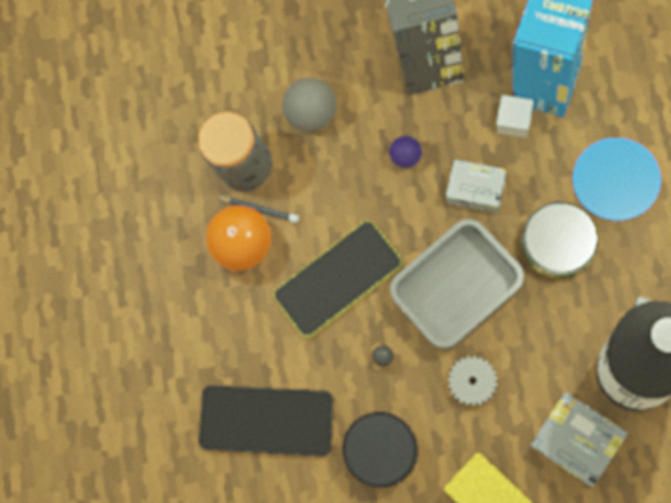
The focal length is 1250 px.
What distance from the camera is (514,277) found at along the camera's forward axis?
4.842 ft

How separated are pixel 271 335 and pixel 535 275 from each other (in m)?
0.32

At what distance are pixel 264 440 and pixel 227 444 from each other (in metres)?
0.04

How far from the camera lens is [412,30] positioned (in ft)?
4.39

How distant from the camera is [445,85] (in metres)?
1.53

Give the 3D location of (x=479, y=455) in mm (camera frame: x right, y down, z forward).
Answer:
(159, 226, 1410)

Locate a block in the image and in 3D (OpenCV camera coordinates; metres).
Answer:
(514, 116), at (0.211, -0.159, 1.480)

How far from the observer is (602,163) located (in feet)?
4.88

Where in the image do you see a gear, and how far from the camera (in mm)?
(466, 374), 1447 mm

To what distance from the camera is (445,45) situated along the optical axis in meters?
1.40

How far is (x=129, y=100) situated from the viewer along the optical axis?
1.59 metres

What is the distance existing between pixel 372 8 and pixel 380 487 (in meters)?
0.59

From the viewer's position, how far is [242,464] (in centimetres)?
147.8

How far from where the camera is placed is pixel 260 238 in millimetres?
1469

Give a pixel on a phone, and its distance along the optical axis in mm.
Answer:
[266,419], 1476 mm

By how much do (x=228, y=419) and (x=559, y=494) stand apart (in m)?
0.39

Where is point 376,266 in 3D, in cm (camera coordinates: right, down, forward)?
(4.9, 1.8, 149.5)
